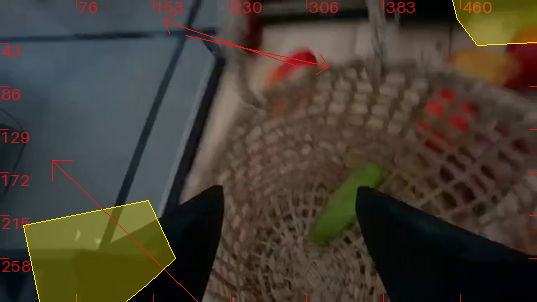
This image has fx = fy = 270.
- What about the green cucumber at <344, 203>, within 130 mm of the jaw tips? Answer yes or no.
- No.
